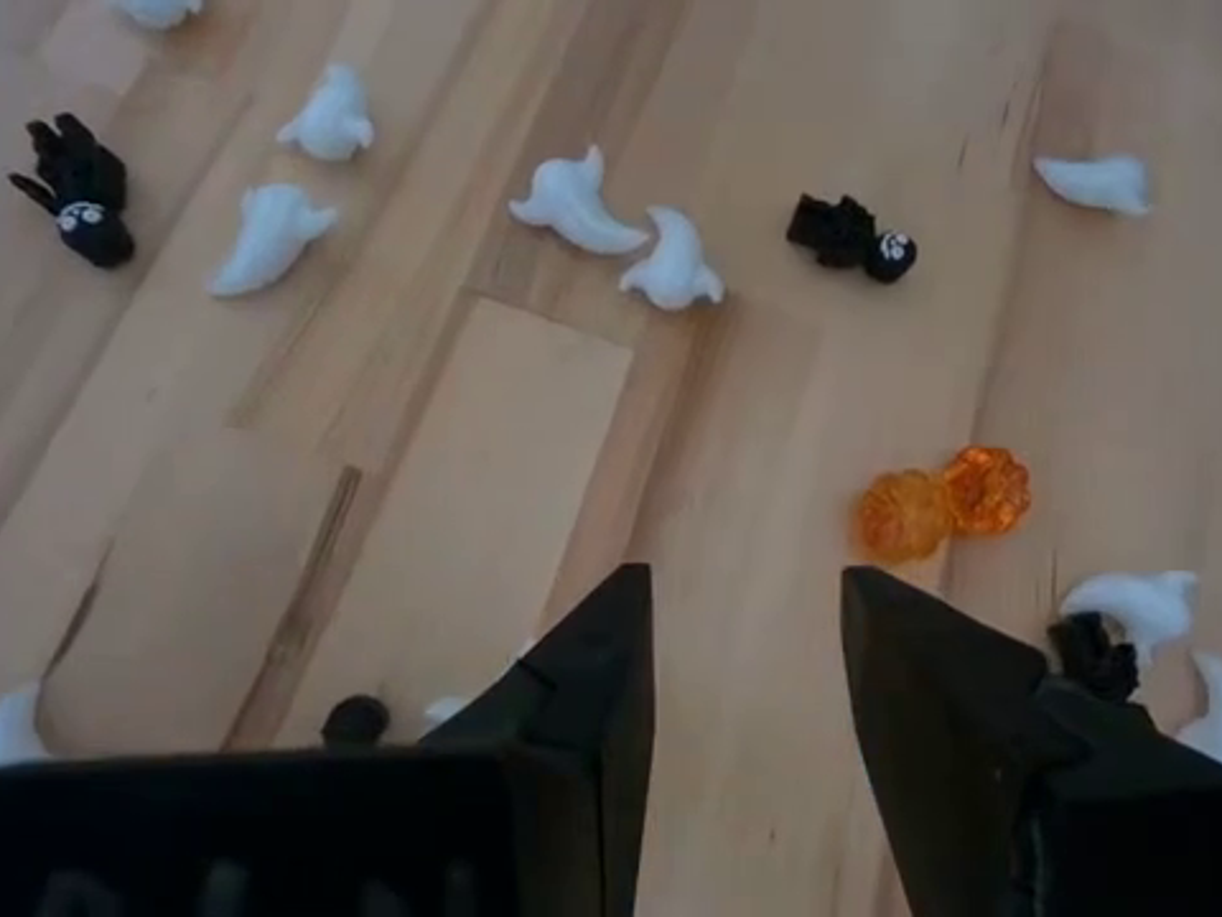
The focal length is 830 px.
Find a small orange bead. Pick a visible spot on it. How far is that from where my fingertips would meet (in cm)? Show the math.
Where the fingertips would meet: at (783, 609), depth ≈ 11.0 cm
Small orange bead: at (899, 513), depth ≈ 20.3 cm
Ahead = object depth - fingertip depth = 20.3 - 11.0 = 9.3 cm
Right of the fingertips ≈ 3.7 cm
Down from the fingertips ≈ -0.7 cm
Total distance = √(ahead² + right² + down²) = √(9.3² + 3.7² + (-0.7)²) = 10.0 cm
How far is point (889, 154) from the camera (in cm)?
24.1
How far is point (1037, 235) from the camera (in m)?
0.245
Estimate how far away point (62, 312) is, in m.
0.185
